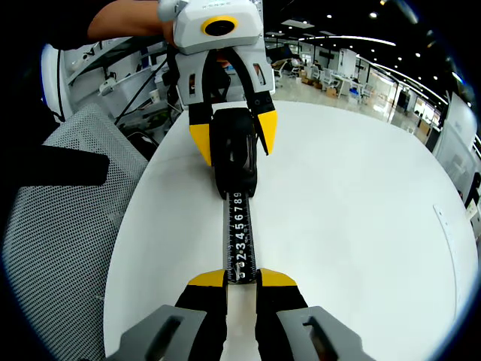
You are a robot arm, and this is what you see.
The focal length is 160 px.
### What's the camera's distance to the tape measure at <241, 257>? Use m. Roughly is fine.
0.12

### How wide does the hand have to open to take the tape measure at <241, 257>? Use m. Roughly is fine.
0.02

